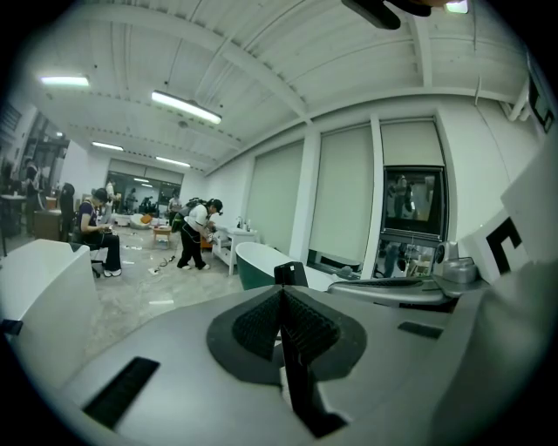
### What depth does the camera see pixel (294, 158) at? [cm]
Close to 225 centimeters.

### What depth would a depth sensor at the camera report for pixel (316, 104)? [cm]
Around 156 centimeters.

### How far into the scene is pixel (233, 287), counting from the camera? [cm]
Approximately 172 centimeters.

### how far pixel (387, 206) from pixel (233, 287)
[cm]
Estimated: 228 centimeters.

